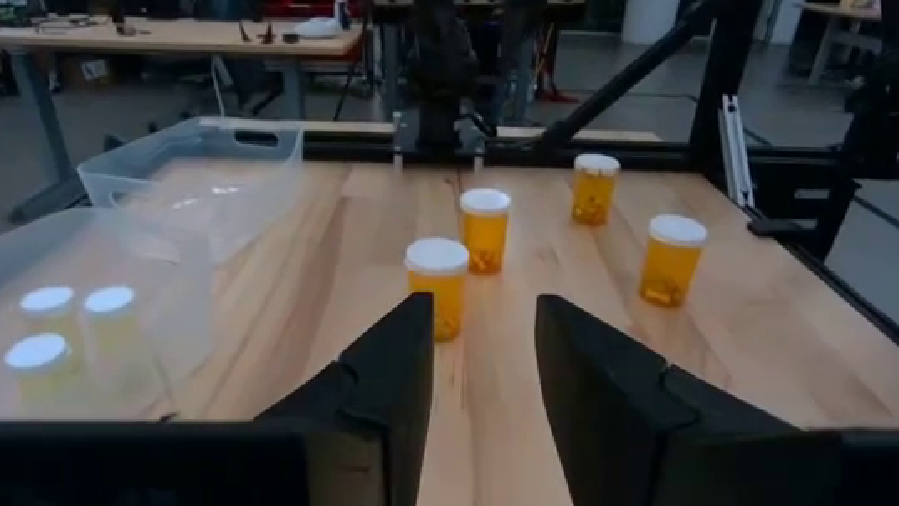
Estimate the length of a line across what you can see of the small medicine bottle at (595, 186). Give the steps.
Real size ≈ 7.6 cm
Edges: (593, 225), (598, 155)
Size in pixels = √((598 - 593)² + (225 - 155)²) = 70 px
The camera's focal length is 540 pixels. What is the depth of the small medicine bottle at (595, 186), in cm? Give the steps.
Depth = focal length × real size / size in pixels = 540 × 7.6 / 70 = 58.6 cm
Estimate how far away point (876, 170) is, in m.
0.759
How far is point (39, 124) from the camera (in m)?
2.801
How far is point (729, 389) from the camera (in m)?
0.367
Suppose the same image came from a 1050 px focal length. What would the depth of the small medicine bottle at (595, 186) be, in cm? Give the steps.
Depth = focal length × real size / size in pixels = 1050 × 7.6 / 70 = 114.0 cm
